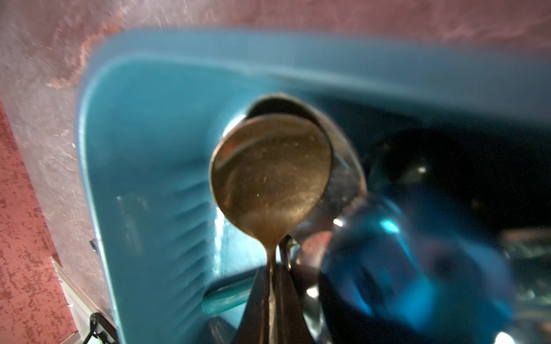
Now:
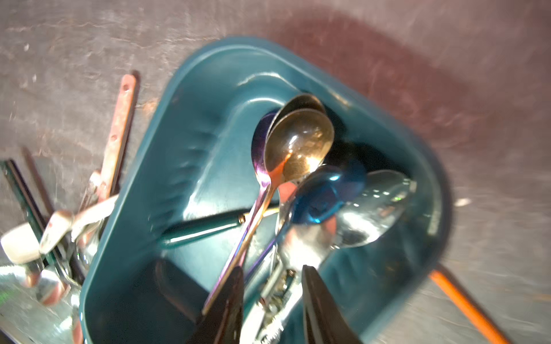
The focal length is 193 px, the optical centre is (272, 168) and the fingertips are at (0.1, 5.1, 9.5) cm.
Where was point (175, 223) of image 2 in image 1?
[212, 283]
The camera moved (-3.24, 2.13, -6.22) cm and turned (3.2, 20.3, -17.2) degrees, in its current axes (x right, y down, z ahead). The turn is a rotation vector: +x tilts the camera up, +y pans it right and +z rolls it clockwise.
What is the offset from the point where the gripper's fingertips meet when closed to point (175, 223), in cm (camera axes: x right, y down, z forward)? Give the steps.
In image 1: (212, 283)
Lens distortion: small
Without the rotation = (212, 283) rotated by (-3.2, -20.3, 17.2) degrees = (73, 288)
Disparity in x = 73 − 175 = -102 px
Pixels from centre = 73 − 272 = -199 px
Depth = (focal length × move right − pixels from centre × move ahead) / disparity = (193 × (-3.24) − (-199) × (-6.22)) / (-102) = (-625.32 − 1237.78) / (-102) = -1863.1 / (-102) = 18.3 cm
Right of the camera ≈ -9.2 cm
Down from the camera ≈ 4.9 cm
Offset = (right, down, depth) − fingertips = (-9.2, 4.9, 18.3) − (0.1, 5.1, 9.5) = (-9.3, -0.2, 8.8) cm
Between the fingers? no
